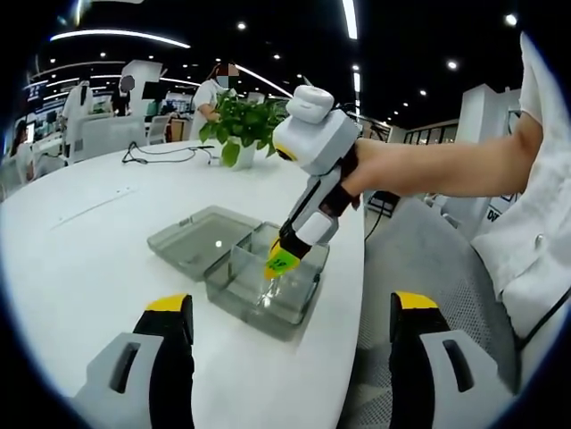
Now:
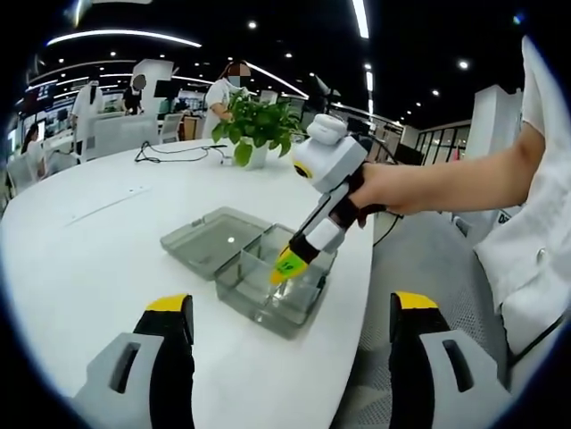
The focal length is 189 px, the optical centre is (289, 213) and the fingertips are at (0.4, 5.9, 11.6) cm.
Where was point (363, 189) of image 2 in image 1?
[357, 174]
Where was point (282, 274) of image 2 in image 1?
[275, 271]
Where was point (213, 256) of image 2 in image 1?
[202, 255]
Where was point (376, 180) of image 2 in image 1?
[372, 162]
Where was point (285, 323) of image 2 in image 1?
[280, 323]
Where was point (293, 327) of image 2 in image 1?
[288, 328]
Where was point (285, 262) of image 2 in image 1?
[276, 259]
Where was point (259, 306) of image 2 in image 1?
[251, 306]
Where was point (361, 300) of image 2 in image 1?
[357, 297]
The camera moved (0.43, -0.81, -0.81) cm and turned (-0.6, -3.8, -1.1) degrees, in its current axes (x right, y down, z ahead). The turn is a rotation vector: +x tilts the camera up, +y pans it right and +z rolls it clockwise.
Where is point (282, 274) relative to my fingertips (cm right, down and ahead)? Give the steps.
Same point in image 1: (275, 271)
Lens distortion: small
Without the rotation = (275, 271) rotated by (0.6, 3.8, 1.1) degrees = (286, 269)
Shift in y = 269 - 274 = -5 px, too small to triangulate
Depth ≈ 19.8 cm
Right of the camera ≈ -0.8 cm
Down from the camera ≈ 6.7 cm
Offset = (right, down, depth) - fingertips = (-0.8, 6.7, 19.8) - (0.4, 5.9, 11.6) = (-1.2, 0.8, 8.2) cm
Between the fingers? no
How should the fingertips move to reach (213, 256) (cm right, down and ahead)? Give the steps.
Same point in image 1: (202, 255)
Lens distortion: small
Without the rotation = (202, 255) rotated by (0.6, 3.8, 1.1) degrees = (216, 250)
Shift in y = 250 - 256 = -6 px, too small to triangulate
Depth ≈ 25.0 cm
Right of the camera ≈ -10.9 cm
Down from the camera ≈ 6.1 cm
Offset = (right, down, depth) - fingertips = (-10.9, 6.1, 25.0) - (0.4, 5.9, 11.6) = (-11.3, 0.2, 13.4) cm
Between the fingers? no
